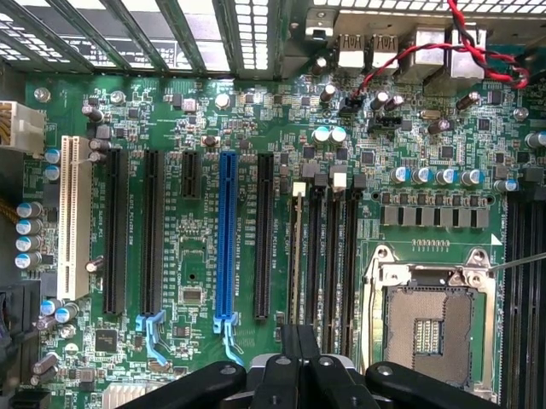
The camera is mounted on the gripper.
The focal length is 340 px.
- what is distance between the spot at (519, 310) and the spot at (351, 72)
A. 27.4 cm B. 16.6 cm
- B. 16.6 cm
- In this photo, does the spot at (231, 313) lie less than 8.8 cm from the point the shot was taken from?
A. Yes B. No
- B. No
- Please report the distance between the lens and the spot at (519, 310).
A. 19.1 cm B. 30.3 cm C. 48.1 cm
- A. 19.1 cm
